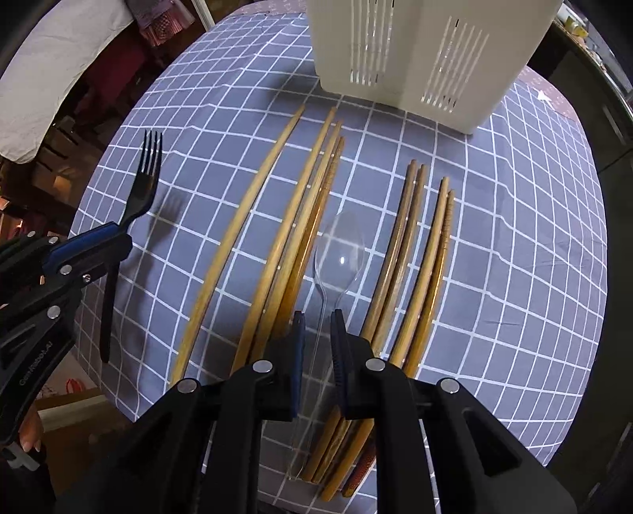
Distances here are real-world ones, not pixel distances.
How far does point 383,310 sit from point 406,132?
127mm

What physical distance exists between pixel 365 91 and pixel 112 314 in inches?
10.75

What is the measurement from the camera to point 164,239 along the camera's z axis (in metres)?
0.156

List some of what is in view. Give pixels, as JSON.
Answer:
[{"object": "clear plastic spoon", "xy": [338, 248]}]

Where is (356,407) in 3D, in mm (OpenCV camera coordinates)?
(12, 43, 61)

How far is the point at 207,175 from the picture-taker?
0.530ft

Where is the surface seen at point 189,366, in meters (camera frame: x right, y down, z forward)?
(-0.085, 0.072, 0.140)

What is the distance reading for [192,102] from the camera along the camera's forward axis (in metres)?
0.180

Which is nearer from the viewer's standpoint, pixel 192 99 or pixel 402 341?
pixel 402 341

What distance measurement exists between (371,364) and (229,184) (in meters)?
0.145

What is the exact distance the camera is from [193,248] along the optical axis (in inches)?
6.01

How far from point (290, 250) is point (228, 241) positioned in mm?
43

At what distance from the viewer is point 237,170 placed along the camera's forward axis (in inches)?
6.28

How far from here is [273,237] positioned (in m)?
0.148

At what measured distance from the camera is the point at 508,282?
5.08 inches

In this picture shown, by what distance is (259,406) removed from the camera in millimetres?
63

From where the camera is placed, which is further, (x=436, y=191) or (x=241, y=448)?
(x=436, y=191)

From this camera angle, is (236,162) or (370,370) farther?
(236,162)
